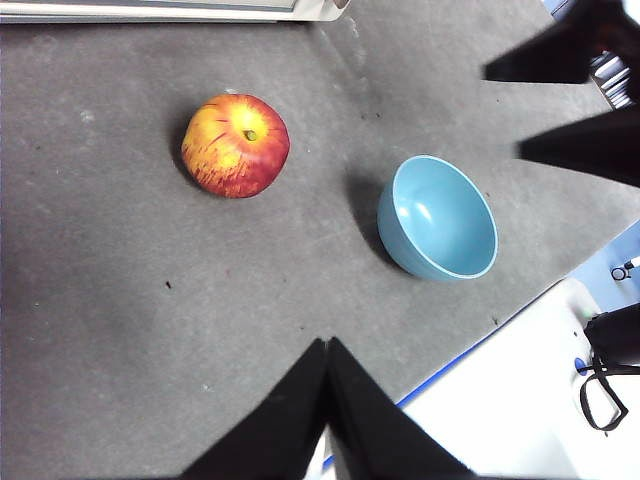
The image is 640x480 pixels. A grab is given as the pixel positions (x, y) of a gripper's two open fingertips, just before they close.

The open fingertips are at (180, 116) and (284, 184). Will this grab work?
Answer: Yes

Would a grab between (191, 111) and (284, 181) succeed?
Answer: Yes

